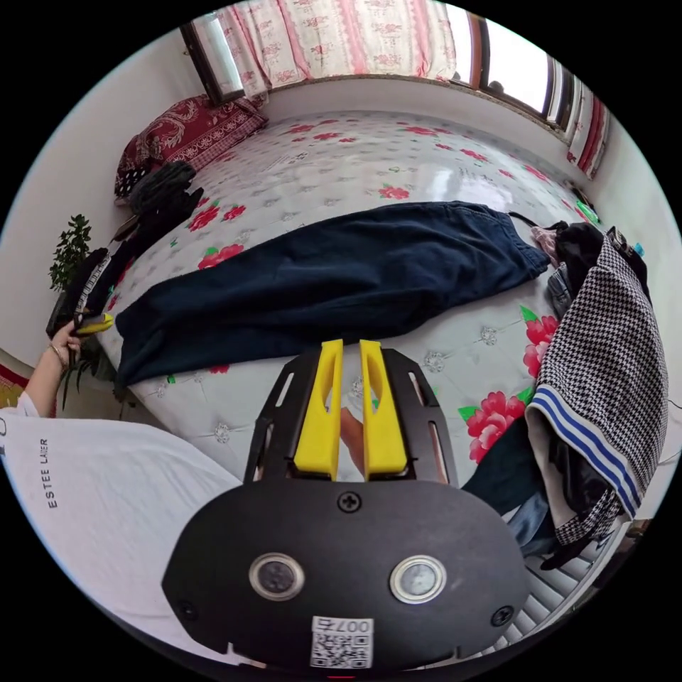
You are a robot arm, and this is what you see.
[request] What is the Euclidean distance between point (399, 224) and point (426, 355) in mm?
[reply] 322
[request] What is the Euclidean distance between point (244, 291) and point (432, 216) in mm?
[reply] 524
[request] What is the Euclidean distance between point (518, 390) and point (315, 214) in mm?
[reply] 710
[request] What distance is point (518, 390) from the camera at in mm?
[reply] 318
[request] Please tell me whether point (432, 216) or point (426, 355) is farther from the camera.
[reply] point (432, 216)
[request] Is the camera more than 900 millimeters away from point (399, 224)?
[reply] No
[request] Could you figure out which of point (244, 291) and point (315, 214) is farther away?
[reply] point (315, 214)
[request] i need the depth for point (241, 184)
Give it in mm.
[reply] 705
